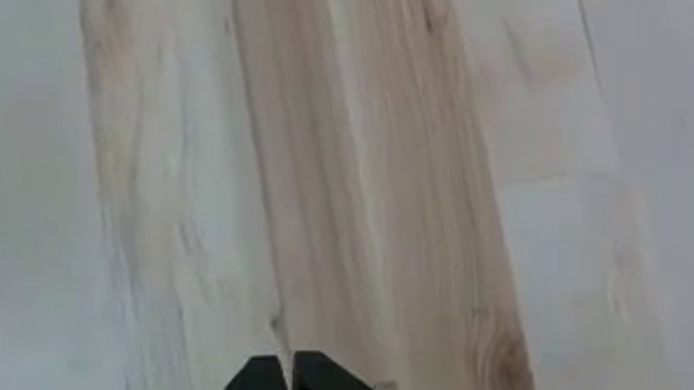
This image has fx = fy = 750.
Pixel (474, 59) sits 27.6 centimetres from the camera.
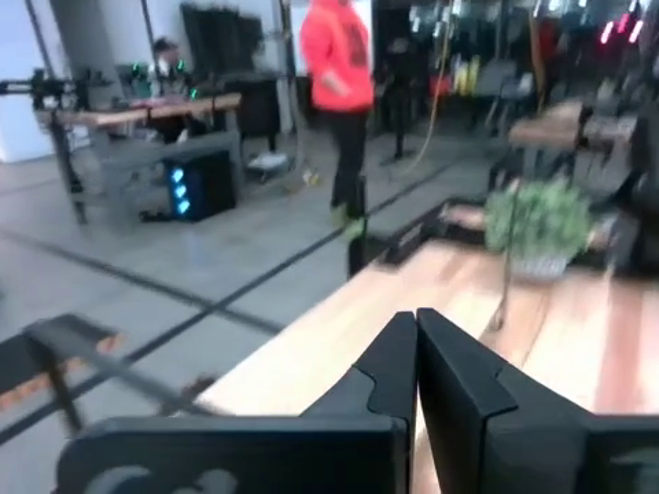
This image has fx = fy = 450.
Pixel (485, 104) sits 454.6 centimetres from the camera.
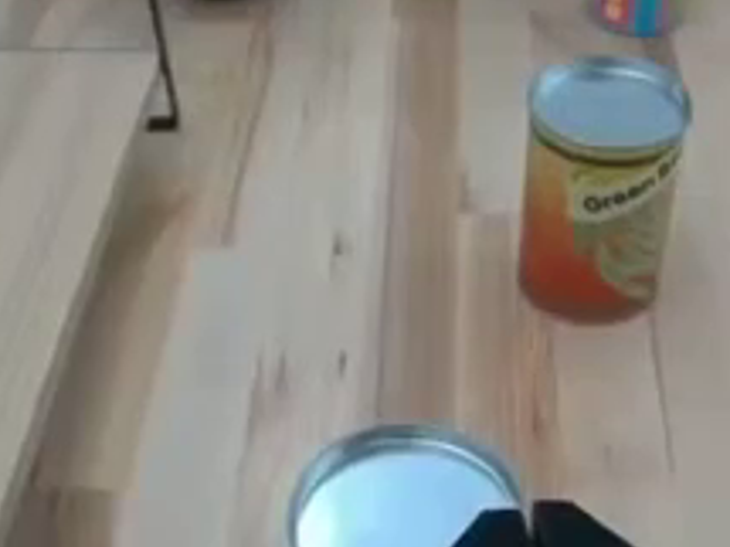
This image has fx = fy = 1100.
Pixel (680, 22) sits 68.7 centimetres from the camera.
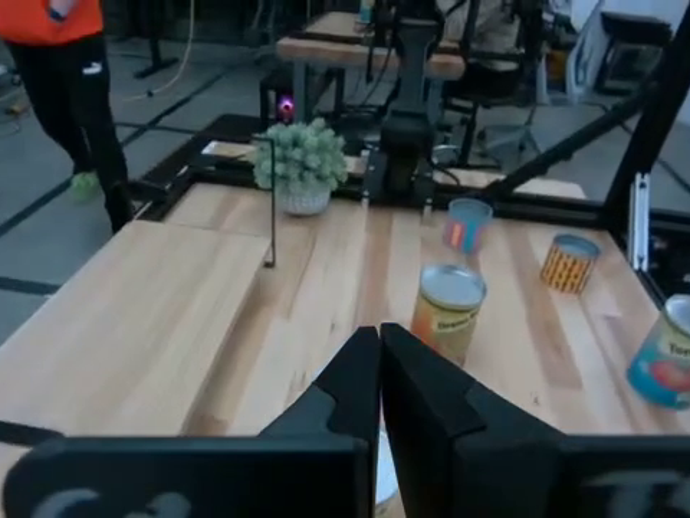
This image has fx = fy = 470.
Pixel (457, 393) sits 7.1 centimetres from the camera.
